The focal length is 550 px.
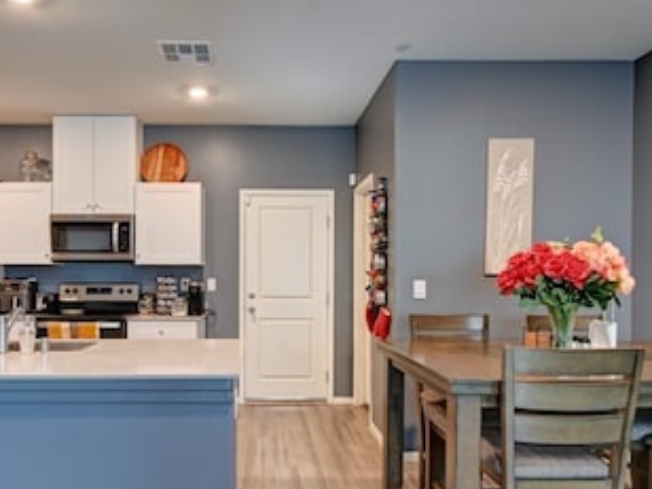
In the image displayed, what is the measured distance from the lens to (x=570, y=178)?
3.83m

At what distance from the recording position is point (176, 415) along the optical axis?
2.19m

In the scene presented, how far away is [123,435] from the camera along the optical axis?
2.16 m

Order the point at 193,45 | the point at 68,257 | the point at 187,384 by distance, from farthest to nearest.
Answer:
the point at 68,257
the point at 193,45
the point at 187,384

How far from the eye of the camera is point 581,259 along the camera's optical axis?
2327mm

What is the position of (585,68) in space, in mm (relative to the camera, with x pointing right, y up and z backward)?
(1615, 1103, -3879)

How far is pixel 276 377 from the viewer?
16.7ft

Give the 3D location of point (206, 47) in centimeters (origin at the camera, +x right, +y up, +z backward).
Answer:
(-74, 116, -331)

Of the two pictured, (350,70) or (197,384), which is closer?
(197,384)

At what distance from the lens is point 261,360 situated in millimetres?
5079

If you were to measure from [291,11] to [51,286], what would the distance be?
3.27 metres

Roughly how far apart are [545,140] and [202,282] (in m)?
2.95

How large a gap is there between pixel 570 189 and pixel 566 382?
2183mm

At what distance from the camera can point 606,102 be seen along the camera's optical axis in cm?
390

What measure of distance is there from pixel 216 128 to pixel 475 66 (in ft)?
7.73

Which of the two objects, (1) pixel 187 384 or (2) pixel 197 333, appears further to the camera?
(2) pixel 197 333

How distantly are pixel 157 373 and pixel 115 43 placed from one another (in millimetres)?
2105

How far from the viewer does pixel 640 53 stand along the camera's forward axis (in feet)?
12.4

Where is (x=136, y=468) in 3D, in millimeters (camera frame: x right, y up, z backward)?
(-798, -940, -2159)

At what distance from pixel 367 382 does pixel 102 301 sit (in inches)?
96.1

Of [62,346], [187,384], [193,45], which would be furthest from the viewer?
[193,45]

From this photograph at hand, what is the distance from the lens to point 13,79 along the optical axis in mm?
3648

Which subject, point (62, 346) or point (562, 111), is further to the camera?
point (562, 111)
